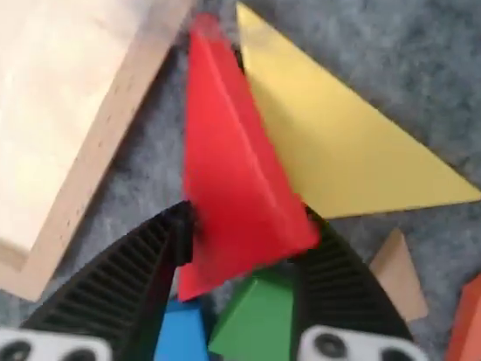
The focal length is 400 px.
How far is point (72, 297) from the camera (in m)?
0.085
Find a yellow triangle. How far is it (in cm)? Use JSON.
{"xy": [348, 160], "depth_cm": 11.9}
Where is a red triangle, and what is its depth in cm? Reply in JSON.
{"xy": [254, 223], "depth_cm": 9.5}
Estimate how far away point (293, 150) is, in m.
0.118
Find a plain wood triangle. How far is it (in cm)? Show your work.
Location: (391, 267)
Endpoints: (384, 243), (410, 320)
Size in the image = sqrt((410 - 384)**2 + (320 - 243)**2) = 81 px
Actual size ~ 2.8 cm
Distance = focal length * actual size / size in the image = 400 * 2.8 / 81 = 13.8 cm
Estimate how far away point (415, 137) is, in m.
0.125
